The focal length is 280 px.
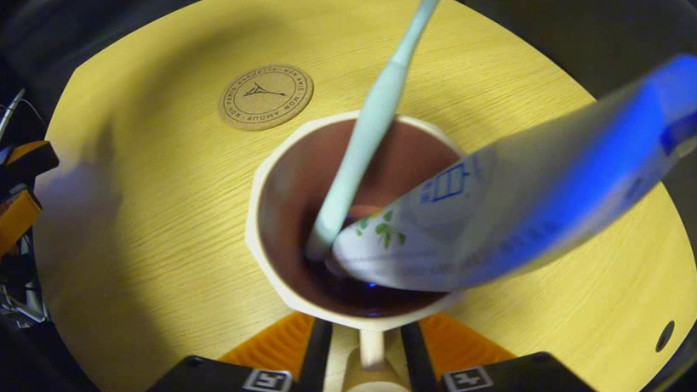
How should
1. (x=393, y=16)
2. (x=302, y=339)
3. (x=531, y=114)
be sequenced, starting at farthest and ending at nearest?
1. (x=393, y=16)
2. (x=531, y=114)
3. (x=302, y=339)

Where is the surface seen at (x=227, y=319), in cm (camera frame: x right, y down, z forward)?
(-8.3, 9.6, 15.5)

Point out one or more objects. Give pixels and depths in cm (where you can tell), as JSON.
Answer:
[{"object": "pale green toothbrush", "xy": [385, 91]}, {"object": "white toothpaste tube", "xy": [541, 193]}, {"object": "beige cup", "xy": [265, 239]}, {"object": "coaster", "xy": [266, 96], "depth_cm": 23.4}]

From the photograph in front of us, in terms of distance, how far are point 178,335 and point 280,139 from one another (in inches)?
7.74

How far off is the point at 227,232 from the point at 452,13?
427mm

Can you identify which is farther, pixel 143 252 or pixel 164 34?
pixel 164 34

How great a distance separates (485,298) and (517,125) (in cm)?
17.0

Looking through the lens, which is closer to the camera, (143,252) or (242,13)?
(143,252)

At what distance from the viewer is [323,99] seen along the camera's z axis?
0.228 m

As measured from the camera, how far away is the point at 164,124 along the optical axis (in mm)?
233

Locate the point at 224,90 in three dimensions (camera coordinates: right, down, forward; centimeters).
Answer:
(-13.2, -12.2, 24.5)

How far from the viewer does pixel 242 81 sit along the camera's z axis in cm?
24.8

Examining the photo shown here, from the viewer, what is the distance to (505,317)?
5.65 inches

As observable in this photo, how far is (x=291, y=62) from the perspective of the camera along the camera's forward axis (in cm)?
25.5

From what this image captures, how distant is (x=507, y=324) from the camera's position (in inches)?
5.56

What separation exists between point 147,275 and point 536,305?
0.294m

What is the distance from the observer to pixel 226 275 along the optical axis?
0.168m

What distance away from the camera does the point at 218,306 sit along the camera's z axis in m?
0.159
